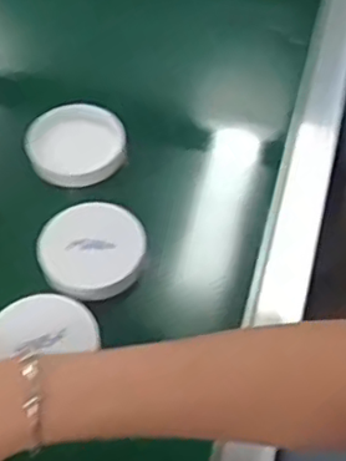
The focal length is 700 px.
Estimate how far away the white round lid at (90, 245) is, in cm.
52.9
